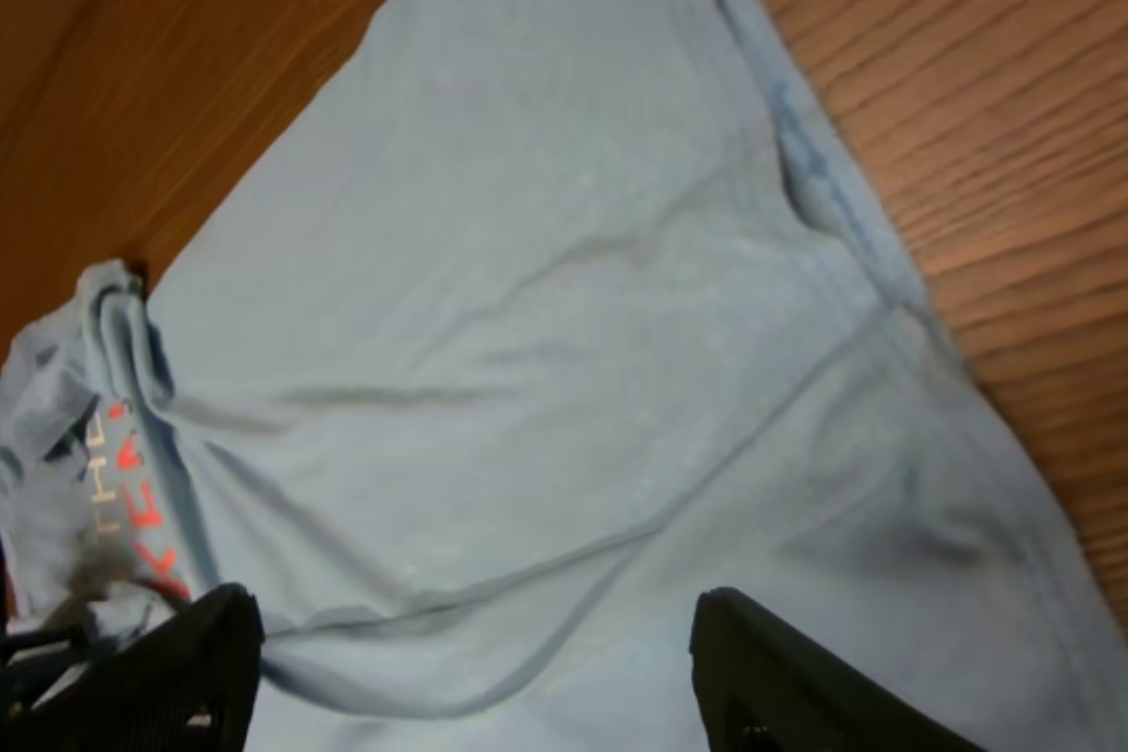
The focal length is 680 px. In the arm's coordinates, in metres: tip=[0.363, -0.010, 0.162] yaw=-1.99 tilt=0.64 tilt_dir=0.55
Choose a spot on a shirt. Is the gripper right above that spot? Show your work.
Shirt: at (502, 314)
Where the gripper would land: (728, 437)
Error right in the picture ≈ -0.094 m
Error up in the picture ≈ 0.044 m
Picture right, in the arm's axes = (cos(yaw), sin(yaw)) = (cos(-1.99), sin(-1.99)) = (-0.407, -0.913)
Picture up, in the arm's axes = (-sin(yaw), cos(yaw)) = (0.913, -0.407)
Move = error right × picture right + error up × picture up = -0.094 × (-0.407, -0.913) + 0.044 × (0.913, -0.407) = (0.078, 0.068) m
Target = tip + move = (0.363, -0.010) + (0.078, 0.068) = (0.441, 0.058) m
Length of the move = √(0.078² + 0.068²) = 0.103 m
Lined up (within 0.02 m)? 0.103 ≥ 0.02, so no
